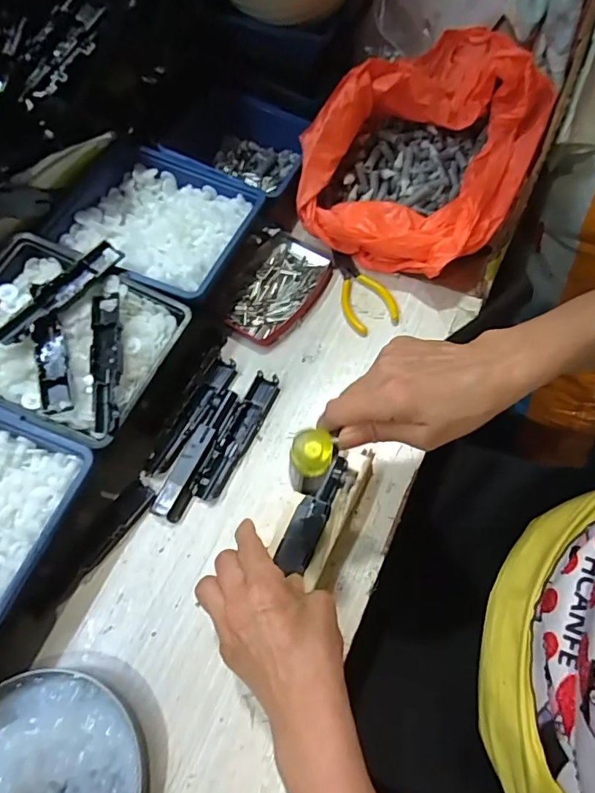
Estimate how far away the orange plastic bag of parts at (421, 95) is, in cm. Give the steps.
Opposite edges: (301, 142), (540, 142)
Physical size ≈ 24.7 cm
Size in the image = 540 − 301 = 239 px
Focal length ≈ 490 px
Distance from the camera = focal length × physical size / size in the image = 490 × 24.7 / 239 = 50.6 cm
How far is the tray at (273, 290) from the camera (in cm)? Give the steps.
Opposite edges: (305, 244), (255, 344)
Physical size ≈ 11.2 cm
Size in the image = √((305 − 255)² + (344 − 244)²) = 112 px
Distance from the camera = focal length × physical size / size in the image = 490 × 11.2 / 112 = 49.0 cm
